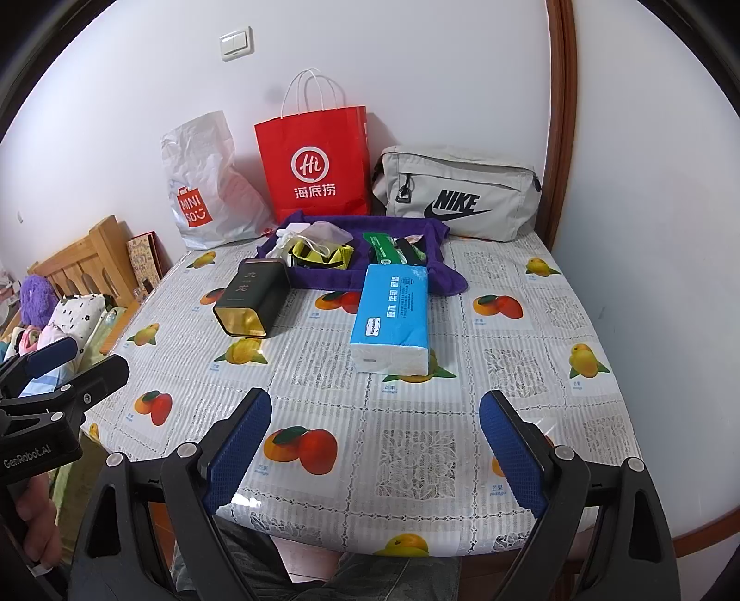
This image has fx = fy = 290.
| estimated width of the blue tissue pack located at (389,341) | 8.5cm |
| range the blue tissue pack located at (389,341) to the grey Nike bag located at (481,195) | 40.1cm |
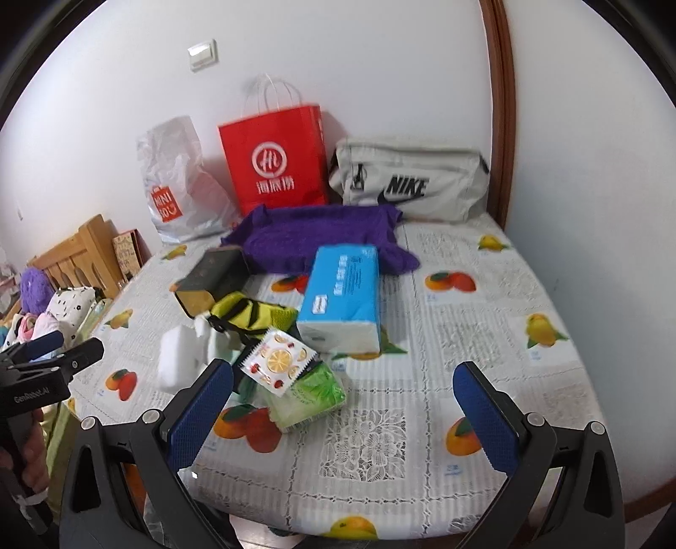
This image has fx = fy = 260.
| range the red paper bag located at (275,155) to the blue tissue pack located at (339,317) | 44.9cm |
